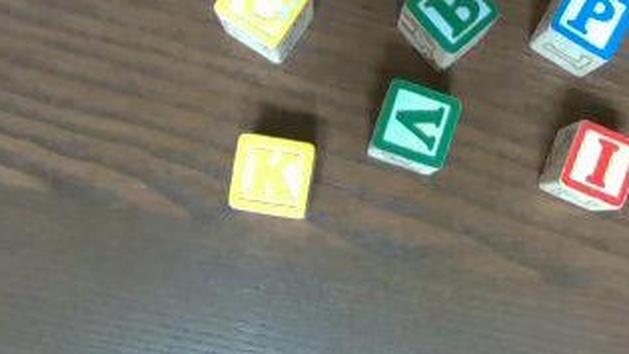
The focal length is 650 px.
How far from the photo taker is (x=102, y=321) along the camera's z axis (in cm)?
28.9

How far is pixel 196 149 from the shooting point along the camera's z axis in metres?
0.294

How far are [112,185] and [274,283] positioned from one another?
0.082m

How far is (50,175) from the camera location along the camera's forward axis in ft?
0.967

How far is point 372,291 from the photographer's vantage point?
287 millimetres

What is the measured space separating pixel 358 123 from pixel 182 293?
0.350ft

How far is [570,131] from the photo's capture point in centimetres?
26.9

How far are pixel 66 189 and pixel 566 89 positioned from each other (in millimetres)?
227

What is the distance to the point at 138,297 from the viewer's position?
11.40 inches

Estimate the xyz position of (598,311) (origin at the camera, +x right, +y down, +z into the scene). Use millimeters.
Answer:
(131, 62, 283)

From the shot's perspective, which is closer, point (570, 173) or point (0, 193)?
point (570, 173)

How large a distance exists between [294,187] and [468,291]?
0.306 ft

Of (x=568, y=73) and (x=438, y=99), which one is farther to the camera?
(x=568, y=73)

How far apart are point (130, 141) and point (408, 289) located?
13.8 centimetres

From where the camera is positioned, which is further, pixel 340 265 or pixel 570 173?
pixel 340 265

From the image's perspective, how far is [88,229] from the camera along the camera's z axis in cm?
29.2

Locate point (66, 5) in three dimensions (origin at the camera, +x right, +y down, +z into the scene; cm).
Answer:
(-10.6, -7.5, 30.0)

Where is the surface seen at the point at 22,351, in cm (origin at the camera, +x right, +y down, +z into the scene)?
(-12.2, 7.4, 28.9)

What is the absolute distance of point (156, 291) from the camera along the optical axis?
29.0cm

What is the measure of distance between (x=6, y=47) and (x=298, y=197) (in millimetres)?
146

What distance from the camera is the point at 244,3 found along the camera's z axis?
0.267 m
